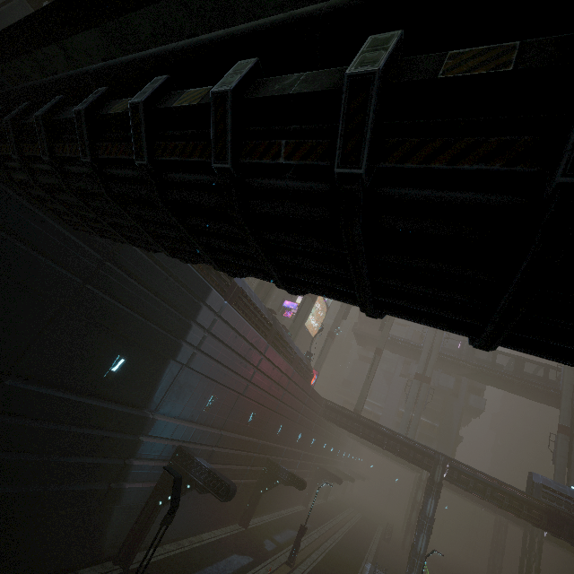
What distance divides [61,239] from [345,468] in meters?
65.2

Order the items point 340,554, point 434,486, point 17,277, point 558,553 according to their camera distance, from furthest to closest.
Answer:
1. point 558,553
2. point 434,486
3. point 340,554
4. point 17,277

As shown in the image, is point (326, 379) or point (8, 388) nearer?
point (8, 388)

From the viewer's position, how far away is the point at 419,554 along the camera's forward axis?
89.9 feet

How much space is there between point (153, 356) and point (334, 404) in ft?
90.8

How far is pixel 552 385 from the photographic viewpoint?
38625mm

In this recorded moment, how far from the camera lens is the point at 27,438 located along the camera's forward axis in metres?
8.52

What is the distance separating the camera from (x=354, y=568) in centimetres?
2555

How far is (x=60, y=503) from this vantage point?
9852 mm

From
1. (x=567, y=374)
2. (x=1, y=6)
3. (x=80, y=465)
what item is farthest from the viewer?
(x=567, y=374)

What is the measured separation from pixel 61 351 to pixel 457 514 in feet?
302

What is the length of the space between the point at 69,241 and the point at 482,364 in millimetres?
50671

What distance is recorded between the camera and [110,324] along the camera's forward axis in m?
9.85

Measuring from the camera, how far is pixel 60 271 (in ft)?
27.0

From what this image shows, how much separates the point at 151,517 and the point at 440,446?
50886 mm

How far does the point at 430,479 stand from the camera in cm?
2809

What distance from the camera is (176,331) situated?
12367mm

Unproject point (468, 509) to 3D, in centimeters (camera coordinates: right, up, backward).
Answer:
(4291, -5266, -6781)

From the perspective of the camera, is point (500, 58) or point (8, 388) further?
point (8, 388)

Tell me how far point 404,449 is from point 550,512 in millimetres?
11626

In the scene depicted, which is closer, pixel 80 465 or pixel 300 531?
pixel 80 465

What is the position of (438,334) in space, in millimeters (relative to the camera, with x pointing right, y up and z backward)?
(23481, -7316, -44594)

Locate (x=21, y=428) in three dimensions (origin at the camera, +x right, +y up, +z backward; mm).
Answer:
(-7712, -4111, -8352)
